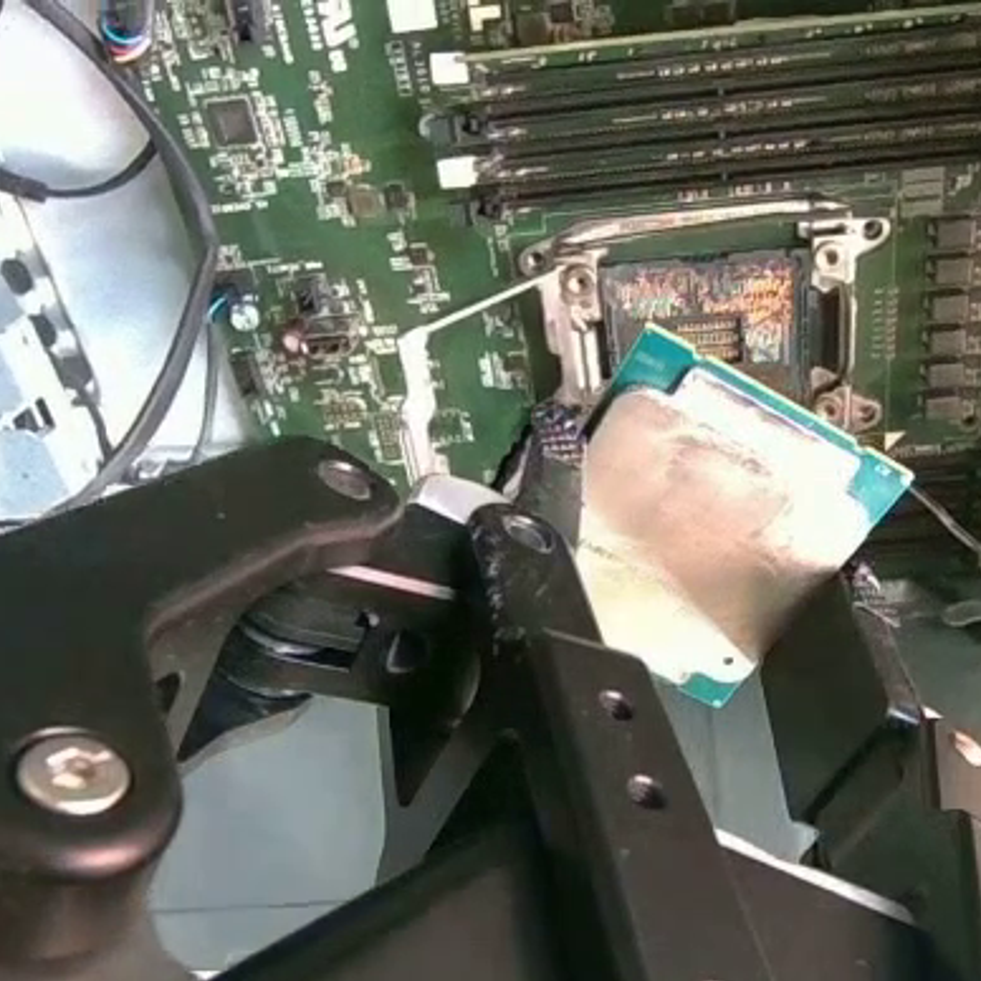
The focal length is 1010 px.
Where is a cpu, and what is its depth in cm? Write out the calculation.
Pixel: (719, 519)
Endpoints: (582, 454), (809, 587)
Apparent span = √((809 − 582)² + (587 − 454)²) = 263 px
Real span ≈ 3.8 cm
Depth = focal length × real span ÷ apparent span = 1010 × 3.8 ÷ 263 = 14.6 cm
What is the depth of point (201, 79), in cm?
25.7
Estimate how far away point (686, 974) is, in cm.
6.4
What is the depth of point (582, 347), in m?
0.290
